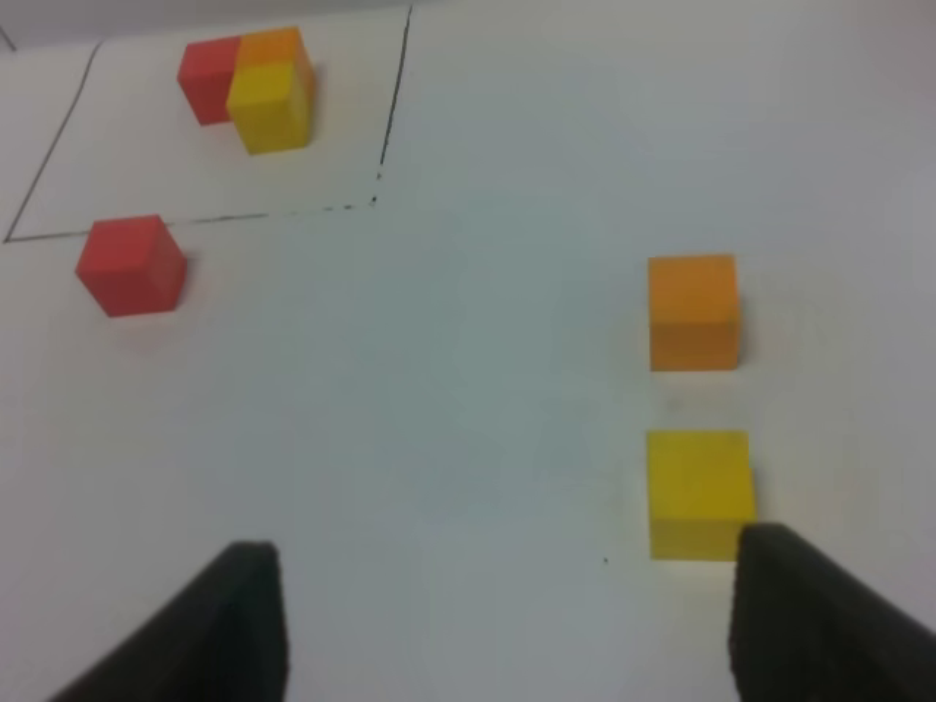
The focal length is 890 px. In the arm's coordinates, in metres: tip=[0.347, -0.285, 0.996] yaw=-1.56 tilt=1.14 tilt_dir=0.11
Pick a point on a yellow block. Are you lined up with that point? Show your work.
Yellow block: at (699, 492)
Spot straight below the gripper: below the picture
Error right in the picture ≈ 0.056 m
Error up in the picture ≈ 0.135 m
Picture right, in the arm's axes = (cos(yaw), sin(yaw)) = (cos(-1.56), sin(-1.56)) = (0.011, -1.000)
Picture up, in the arm's axes = (-sin(yaw), cos(yaw)) = (1.000, 0.011)
Move = error right × picture right + error up × picture up = 0.056 × (0.011, -1.000) + 0.135 × (1.000, 0.011) = (0.136, -0.055) m
Target = tip + move = (0.347, -0.285) + (0.136, -0.055) = (0.483, -0.340) m
Length of the move = √(0.136² + (-0.055)²) = 0.147 m
Lined up (within 0.02 m)? 0.147 ≥ 0.02, so no
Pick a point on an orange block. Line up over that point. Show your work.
Orange block: at (693, 312)
Spot straight below the gripper: below the picture
Error right in the picture ≈ 0.070 m
Error up in the picture ≈ 0.227 m
Picture right, in the arm's axes = (cos(yaw), sin(yaw)) = (cos(-1.56), sin(-1.56)) = (0.011, -1.000)
Picture up, in the arm's axes = (-sin(yaw), cos(yaw)) = (1.000, 0.011)
Move = error right × picture right + error up × picture up = 0.070 × (0.011, -1.000) + 0.227 × (1.000, 0.011) = (0.228, -0.068) m
Target = tip + move = (0.347, -0.285) + (0.228, -0.068) = (0.575, -0.353) m
Length of the move = √(0.228² + (-0.068)²) = 0.238 m
Lined up already (within 0.02 m)? 0.238 ≥ 0.02, so no
